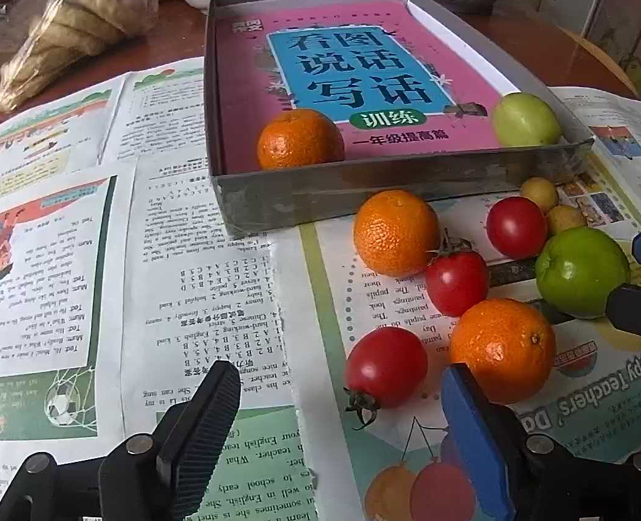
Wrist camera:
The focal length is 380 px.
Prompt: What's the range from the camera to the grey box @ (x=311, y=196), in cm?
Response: 17.4 centimeters.

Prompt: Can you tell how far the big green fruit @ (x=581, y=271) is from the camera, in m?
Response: 0.140 meters.

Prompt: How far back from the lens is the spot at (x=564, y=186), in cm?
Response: 21.7 centimeters.

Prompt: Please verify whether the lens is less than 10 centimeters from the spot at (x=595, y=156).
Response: Nope.

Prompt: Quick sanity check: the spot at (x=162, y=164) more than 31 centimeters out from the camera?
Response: Nope.

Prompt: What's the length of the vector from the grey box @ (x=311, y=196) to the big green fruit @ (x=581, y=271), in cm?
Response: 12.9 centimeters.

